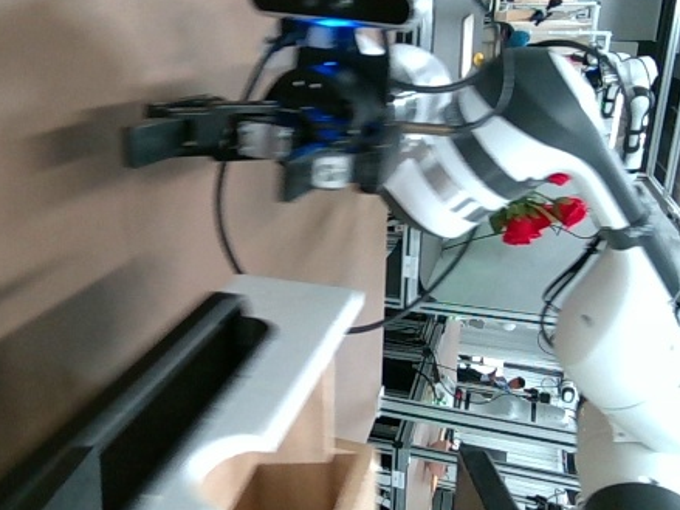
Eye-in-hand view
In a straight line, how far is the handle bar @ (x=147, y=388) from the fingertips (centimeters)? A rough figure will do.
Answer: 9 cm
